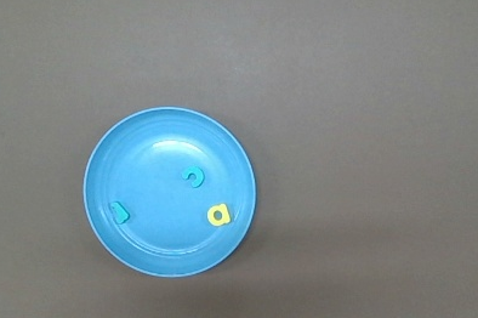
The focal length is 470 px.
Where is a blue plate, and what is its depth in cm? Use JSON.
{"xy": [151, 249], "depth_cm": 56.7}
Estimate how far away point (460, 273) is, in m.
0.583
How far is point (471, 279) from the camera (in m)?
0.584
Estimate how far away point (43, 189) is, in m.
0.564
